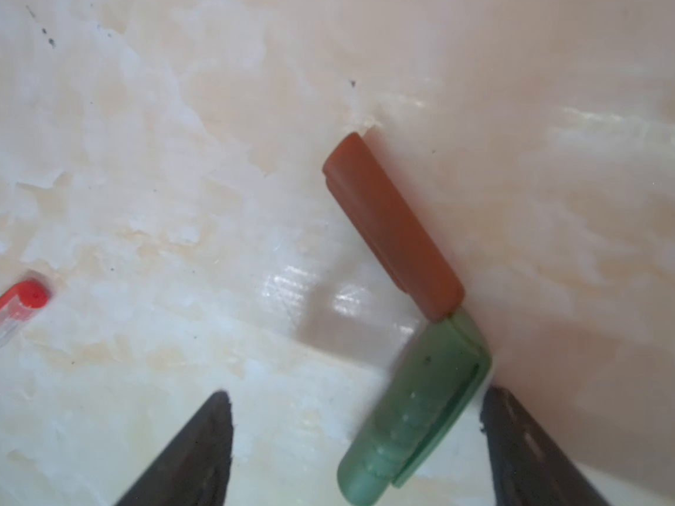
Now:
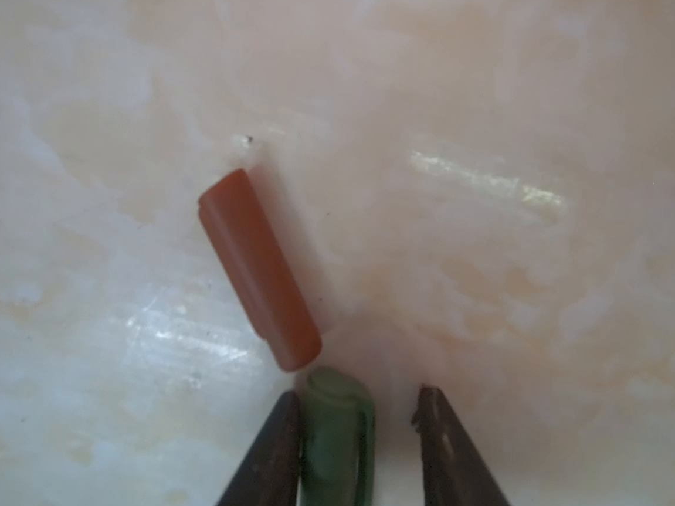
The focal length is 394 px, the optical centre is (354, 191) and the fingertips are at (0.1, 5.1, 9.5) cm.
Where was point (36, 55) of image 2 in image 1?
[178, 34]
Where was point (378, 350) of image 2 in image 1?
[493, 293]
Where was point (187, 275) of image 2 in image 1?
[307, 217]
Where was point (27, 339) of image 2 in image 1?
[193, 273]
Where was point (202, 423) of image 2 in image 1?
[328, 351]
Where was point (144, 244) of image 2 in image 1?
[270, 191]
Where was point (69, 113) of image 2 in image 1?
[205, 80]
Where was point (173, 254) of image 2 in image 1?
[294, 199]
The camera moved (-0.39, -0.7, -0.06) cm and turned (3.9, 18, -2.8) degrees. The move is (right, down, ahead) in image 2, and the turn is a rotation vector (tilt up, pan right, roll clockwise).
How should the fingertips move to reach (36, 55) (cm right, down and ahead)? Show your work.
Same point in image 1: (178, 34)
Lens distortion: small
Without the rotation = (178, 34) rotated by (-3.9, -18, 2.8) degrees = (17, 21)
Shift in y = 21 − 55 = -34 px
Pixels from centre = 21 − 191 = -170 px
Depth = (focal length × move down − pixels from centre × move ahead) / shift = (394 × (-0.7) − (-170) × (-0.06)) / (-34) = (-275.8 − 10.2) / (-34) = -286 / (-34) = 8.4 cm
Right of the camera ≈ -6.8 cm
Down from the camera ≈ -2.7 cm
Offset = (right, down, depth) − fingertips = (-6.8, -2.7, 8.4) − (0.1, 5.1, 9.5) = (-6.9, -7.8, -1.1) cm
Between the fingers? no
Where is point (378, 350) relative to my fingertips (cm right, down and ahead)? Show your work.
Same point in image 1: (493, 293)
Lens distortion: small, but non-square pixels can throw off triangulation
Estimated depth ≈ 9.7 cm
Right of the camera ≈ 0.6 cm
Down from the camera ≈ 3.6 cm
Offset = (right, down, depth) − fingertips = (0.6, 3.6, 9.7) − (0.1, 5.1, 9.5) = (0.5, -1.5, 0.2) cm
Between the fingers? maybe
